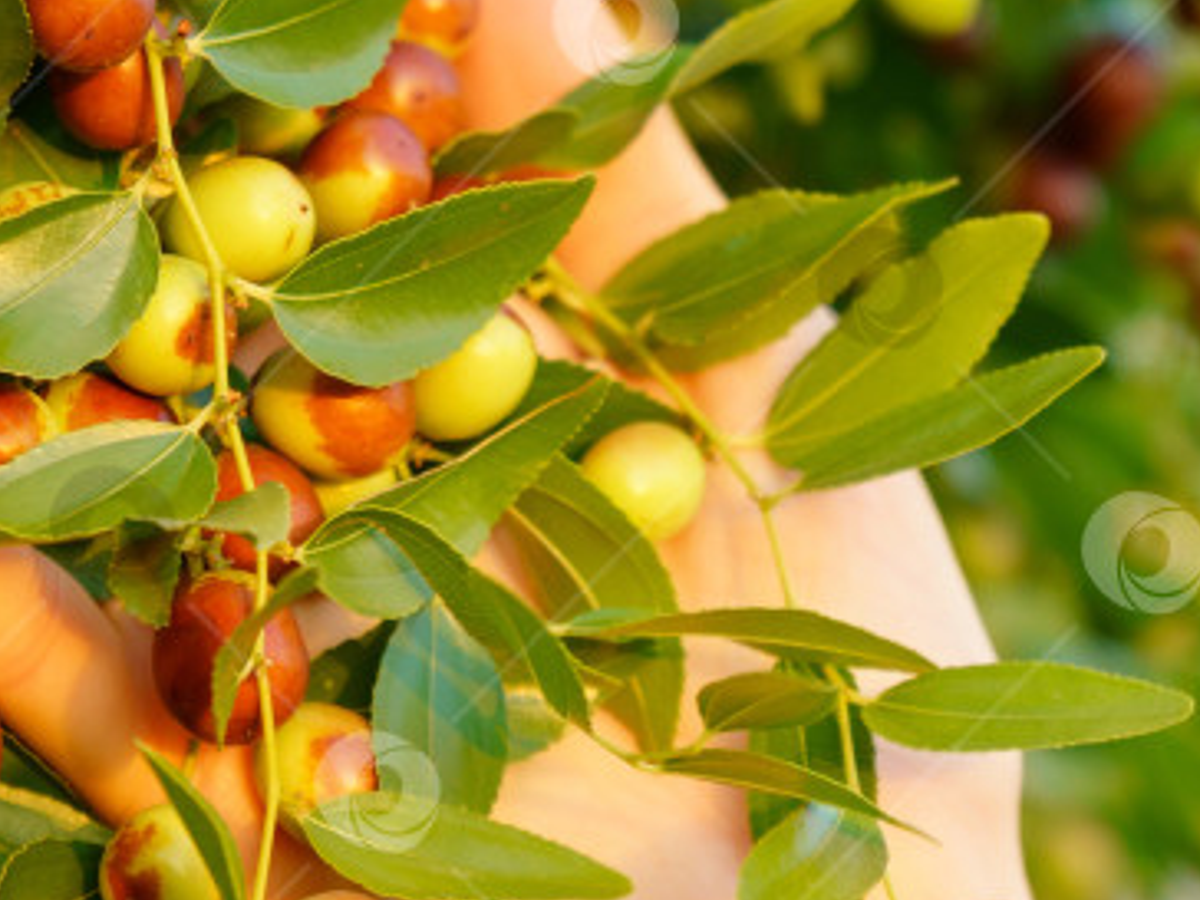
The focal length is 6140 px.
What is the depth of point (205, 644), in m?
0.823
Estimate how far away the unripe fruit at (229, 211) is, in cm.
85.0
